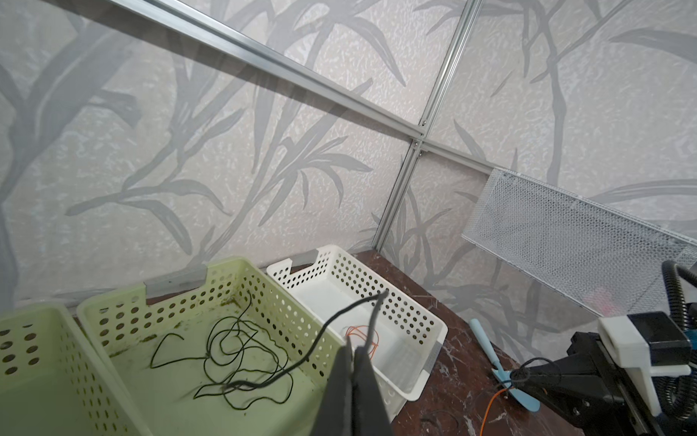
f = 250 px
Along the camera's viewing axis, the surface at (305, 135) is 54.1 cm out.
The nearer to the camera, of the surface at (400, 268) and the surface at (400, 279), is the surface at (400, 279).
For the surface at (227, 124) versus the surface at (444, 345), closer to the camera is the surface at (227, 124).
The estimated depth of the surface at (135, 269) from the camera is 42.2 cm.
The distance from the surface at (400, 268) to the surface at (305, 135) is 55.6 cm.
